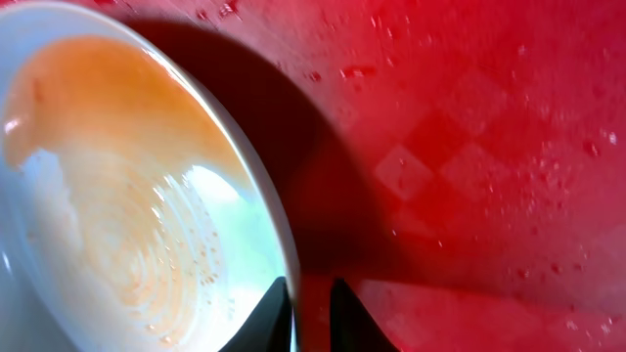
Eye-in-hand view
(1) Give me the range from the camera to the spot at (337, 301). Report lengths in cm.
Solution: 7.6cm
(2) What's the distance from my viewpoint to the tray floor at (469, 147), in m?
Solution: 0.082m
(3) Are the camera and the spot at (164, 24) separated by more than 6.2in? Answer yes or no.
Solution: no
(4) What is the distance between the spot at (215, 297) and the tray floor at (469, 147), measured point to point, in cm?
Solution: 10.5cm
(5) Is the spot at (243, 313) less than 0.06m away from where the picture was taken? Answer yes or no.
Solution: no
